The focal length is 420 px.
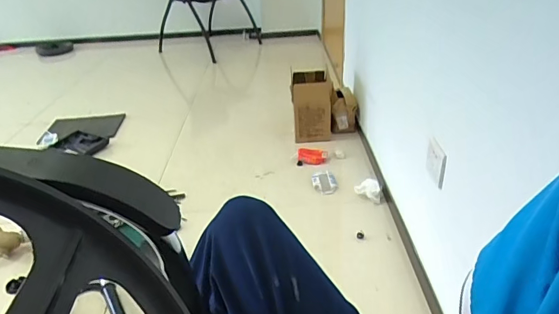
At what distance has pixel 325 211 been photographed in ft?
4.498

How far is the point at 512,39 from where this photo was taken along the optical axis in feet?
1.758

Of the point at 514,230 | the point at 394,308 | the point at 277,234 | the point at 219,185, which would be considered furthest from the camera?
the point at 219,185

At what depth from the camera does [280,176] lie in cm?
150.8

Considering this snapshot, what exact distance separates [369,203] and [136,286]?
1056 millimetres

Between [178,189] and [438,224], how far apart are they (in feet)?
2.907

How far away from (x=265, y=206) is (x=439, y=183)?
1.553 feet

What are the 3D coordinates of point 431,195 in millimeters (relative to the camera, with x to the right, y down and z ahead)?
(328, 83, 902)

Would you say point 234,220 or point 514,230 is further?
point 234,220

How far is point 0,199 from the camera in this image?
0.976 ft

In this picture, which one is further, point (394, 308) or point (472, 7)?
point (394, 308)

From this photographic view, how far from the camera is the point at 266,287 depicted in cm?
47.3

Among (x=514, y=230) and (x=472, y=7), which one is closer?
(x=514, y=230)

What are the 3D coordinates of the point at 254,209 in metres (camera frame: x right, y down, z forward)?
(-0.034, 0.071, 0.564)

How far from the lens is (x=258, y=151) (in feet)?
4.959

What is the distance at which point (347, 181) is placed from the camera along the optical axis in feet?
4.755

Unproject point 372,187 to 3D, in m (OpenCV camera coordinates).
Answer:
(0.295, 0.097, 1.333)

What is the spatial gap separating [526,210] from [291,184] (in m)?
1.169

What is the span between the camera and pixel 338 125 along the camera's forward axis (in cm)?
171.1

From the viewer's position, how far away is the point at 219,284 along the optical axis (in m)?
0.508

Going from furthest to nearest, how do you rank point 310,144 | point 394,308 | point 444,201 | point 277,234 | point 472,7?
point 310,144, point 394,308, point 444,201, point 277,234, point 472,7

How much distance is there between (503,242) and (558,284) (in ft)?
0.259

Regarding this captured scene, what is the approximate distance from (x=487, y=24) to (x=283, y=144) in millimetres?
1104
